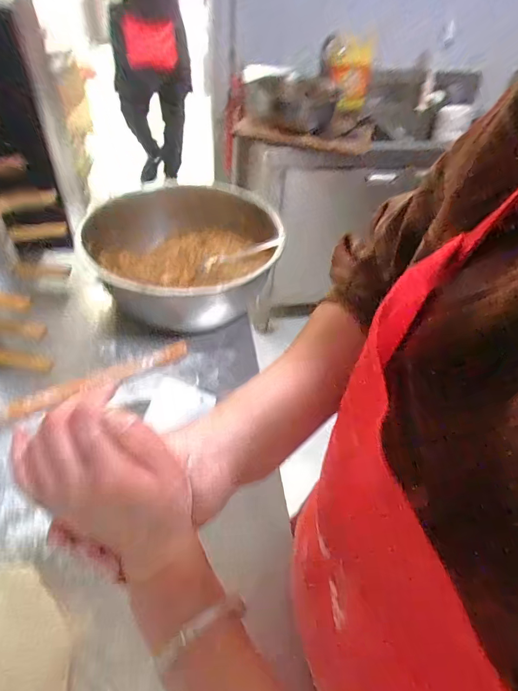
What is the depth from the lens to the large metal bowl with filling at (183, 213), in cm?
78.0
